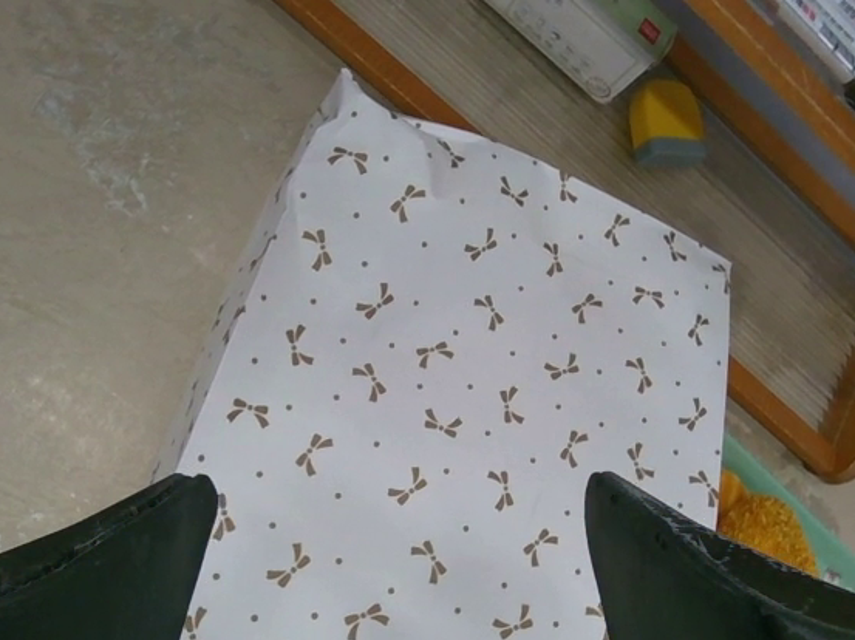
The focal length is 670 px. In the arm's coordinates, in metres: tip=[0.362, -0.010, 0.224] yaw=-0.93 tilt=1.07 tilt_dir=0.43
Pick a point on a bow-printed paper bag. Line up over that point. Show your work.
Bow-printed paper bag: pixel (466, 354)
Going straight down, the gripper lands at: (293, 496)
Error right in the picture ≈ 0.077 m
Error up in the picture ≈ 0.065 m
Picture right, in the arm's axes = (cos(yaw), sin(yaw)) = (cos(-0.93), sin(-0.93)) = (0.598, -0.802)
Picture up, in the arm's axes = (-sin(yaw), cos(yaw)) = (0.802, 0.598)
Move = error right · picture right + error up · picture up = 0.077 · (0.598, -0.802) + 0.065 · (0.802, 0.598) = (0.098, -0.023) m
Goal = tip + move = (0.362, -0.010) + (0.098, -0.023) = (0.460, -0.033) m
Length of the move = √(0.098² + (-0.023)²) = 0.101 m
Lined up before moving (within 0.02 m)? 0.101 ≥ 0.02, so no
